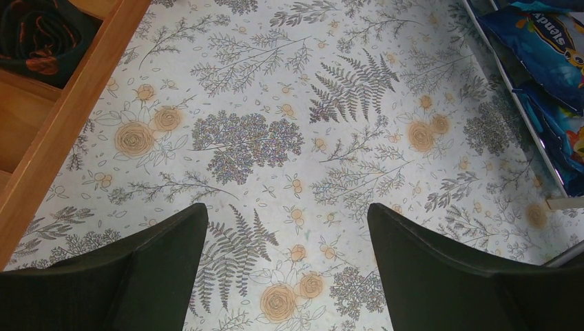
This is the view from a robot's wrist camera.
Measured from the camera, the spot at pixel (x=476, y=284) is 6 centimeters away.
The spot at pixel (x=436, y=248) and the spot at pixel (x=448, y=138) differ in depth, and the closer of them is the spot at pixel (x=436, y=248).
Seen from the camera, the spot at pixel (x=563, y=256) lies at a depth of 44 centimeters.
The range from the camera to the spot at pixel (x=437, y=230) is 39 centimeters.
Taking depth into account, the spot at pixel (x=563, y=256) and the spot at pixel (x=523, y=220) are 8 centimeters apart.
